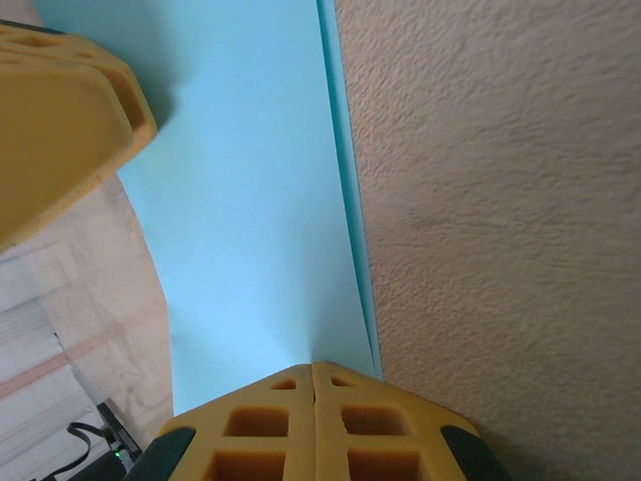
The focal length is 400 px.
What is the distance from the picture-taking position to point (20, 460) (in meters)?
0.651

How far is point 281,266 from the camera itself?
0.080 m

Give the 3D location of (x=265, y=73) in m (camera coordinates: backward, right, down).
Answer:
(-0.064, -0.009, -0.027)

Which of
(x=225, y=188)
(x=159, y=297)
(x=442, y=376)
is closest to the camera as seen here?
(x=442, y=376)

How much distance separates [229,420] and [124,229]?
108mm

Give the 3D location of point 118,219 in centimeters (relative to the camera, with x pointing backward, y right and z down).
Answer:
(-15.1, -7.7, -0.7)

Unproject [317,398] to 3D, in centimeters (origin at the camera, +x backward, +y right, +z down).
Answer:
(-7.3, 0.0, 3.0)

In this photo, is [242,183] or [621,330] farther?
[242,183]

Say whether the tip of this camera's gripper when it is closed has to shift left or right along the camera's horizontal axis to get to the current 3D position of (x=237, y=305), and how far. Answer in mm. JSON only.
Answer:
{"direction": "left", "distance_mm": 21}

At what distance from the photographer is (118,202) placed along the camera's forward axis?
143mm

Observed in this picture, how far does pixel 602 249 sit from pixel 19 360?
0.794 metres

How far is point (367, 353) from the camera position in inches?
2.91

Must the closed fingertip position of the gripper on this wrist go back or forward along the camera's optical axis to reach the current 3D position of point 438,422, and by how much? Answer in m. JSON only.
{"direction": "back", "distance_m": 0.029}

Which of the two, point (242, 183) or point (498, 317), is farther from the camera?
point (242, 183)

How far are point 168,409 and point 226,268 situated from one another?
17.6 centimetres

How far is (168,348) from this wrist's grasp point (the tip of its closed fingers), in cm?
10.6

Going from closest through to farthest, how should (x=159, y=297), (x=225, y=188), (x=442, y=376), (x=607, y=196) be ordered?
(x=607, y=196), (x=442, y=376), (x=225, y=188), (x=159, y=297)

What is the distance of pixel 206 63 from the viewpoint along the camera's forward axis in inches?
2.89

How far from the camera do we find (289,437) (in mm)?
61

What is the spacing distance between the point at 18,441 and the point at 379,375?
821 millimetres

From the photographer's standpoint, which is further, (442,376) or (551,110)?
(442,376)

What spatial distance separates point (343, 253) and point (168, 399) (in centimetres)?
19.6

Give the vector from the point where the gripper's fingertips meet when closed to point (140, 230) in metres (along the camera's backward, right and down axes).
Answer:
(-0.043, -0.062, -0.036)

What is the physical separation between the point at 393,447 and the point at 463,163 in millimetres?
42

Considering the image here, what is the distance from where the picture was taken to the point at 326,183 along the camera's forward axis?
0.062m

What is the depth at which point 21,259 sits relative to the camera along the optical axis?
1.772 feet

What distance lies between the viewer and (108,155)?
7.5cm
